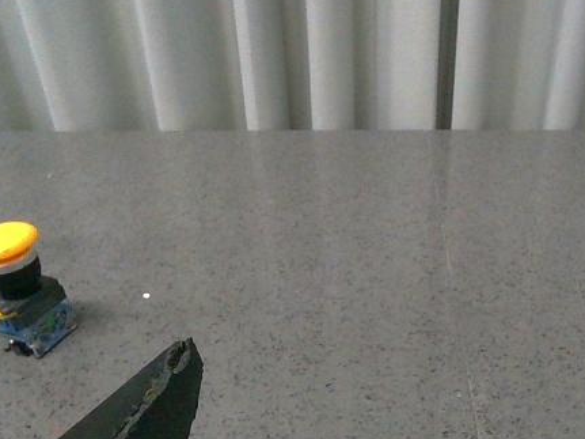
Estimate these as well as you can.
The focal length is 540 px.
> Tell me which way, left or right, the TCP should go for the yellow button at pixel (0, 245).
left
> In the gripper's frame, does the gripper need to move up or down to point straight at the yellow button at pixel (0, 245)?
down
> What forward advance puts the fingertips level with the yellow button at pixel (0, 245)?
17.3 cm
